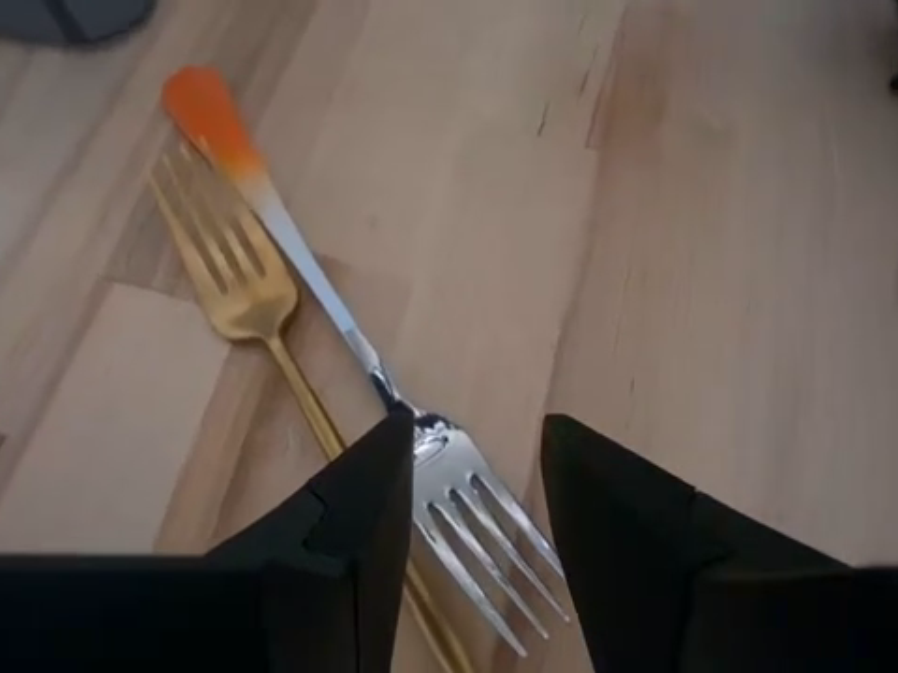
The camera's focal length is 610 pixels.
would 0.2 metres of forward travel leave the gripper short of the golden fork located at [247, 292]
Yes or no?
No.

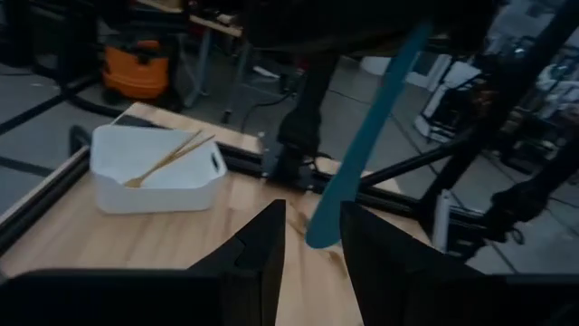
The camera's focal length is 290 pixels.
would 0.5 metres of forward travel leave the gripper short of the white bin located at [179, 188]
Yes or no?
No.

